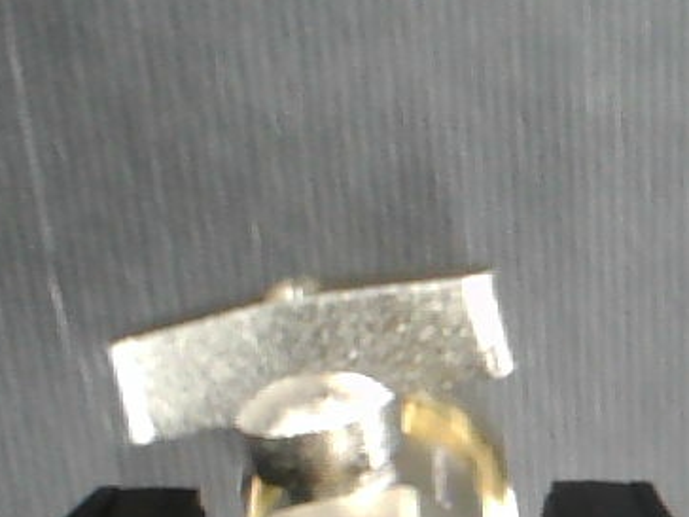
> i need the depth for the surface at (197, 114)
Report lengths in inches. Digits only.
6.1
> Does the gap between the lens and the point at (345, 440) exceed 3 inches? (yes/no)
Yes.
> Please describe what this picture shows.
The picture shows a shiny metal object with a flat silver-coloured plate, a rounded metal knob and a gold-coloured part, resting on a grey surface, with two dark tips at the lower edge.
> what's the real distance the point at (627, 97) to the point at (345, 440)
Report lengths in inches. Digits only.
3.1
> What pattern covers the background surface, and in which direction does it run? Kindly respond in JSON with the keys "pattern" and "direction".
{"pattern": "fine lines", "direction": "roughly vertical"}
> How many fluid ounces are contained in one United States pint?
One United States pint contains 16 US fluid ounces.
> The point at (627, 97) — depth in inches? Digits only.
6.0
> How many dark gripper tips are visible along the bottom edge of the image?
Two tips
